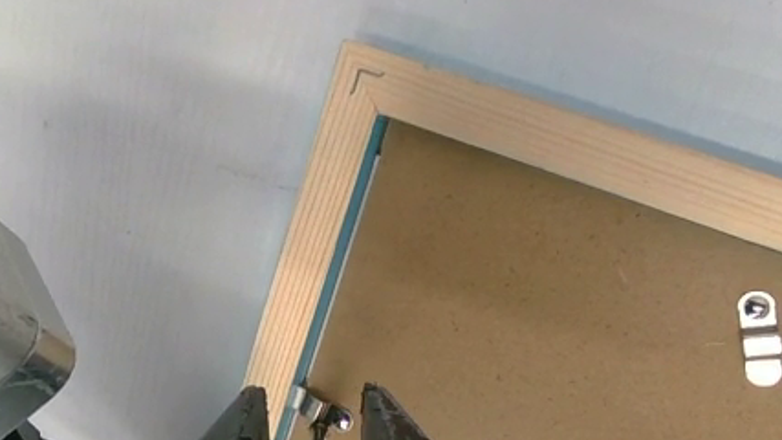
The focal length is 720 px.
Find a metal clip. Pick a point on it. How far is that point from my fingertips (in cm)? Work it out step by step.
Where the fingertips would meet: at (315, 400), depth: about 14.9 cm
Metal clip: at (762, 341), depth: about 16.9 cm
Forward = object depth - fingertip depth = 16.9 - 14.9 = 2.0 cm
Right of the fingertips: about 10.7 cm
Down from the fingertips: about -1.1 cm
Distance = sqrt(forward^2 + right^2 + down^2) = sqrt(2.0^2 + 10.7^2 + (-1.1)^2) = 10.9 cm
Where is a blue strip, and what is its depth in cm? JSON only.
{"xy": [383, 121], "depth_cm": 18.7}
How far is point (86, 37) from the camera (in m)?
0.23
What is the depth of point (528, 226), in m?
0.18
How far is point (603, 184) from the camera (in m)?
0.17
